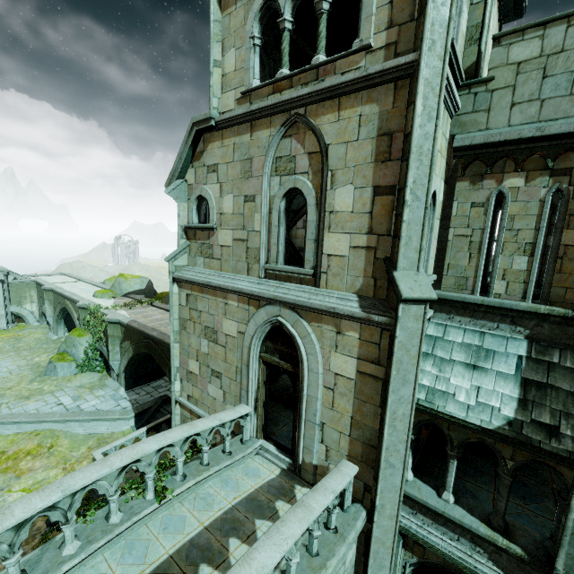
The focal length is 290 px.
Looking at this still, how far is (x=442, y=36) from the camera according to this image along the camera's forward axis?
4.75 meters

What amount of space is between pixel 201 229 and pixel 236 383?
4.82 m

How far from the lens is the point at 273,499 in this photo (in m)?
6.57

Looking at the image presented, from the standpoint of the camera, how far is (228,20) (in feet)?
24.6

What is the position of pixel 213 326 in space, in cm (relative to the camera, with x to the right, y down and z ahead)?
(-229, 124, 889)

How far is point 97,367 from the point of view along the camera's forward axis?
21688 mm

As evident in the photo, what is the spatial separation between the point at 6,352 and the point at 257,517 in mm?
29406

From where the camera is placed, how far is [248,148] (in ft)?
24.7

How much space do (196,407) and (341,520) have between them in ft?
19.2

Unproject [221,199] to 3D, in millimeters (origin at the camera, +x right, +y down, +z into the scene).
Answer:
(-1924, -2552, 8375)

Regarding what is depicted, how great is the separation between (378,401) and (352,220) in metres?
3.75

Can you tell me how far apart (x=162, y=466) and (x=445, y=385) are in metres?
6.64

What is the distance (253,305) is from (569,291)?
6977mm

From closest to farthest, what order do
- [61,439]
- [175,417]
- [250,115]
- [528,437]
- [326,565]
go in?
[326,565], [528,437], [250,115], [175,417], [61,439]

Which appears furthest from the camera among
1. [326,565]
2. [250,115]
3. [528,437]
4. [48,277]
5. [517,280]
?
[48,277]

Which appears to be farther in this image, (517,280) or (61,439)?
(61,439)

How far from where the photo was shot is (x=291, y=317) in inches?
271

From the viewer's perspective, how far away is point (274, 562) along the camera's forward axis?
3.71 m

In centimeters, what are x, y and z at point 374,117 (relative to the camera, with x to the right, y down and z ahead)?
(168, -324, 551)

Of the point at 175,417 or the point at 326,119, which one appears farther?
the point at 175,417

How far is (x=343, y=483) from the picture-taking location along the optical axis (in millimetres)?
5383

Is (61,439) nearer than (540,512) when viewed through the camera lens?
No

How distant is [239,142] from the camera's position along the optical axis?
7688mm
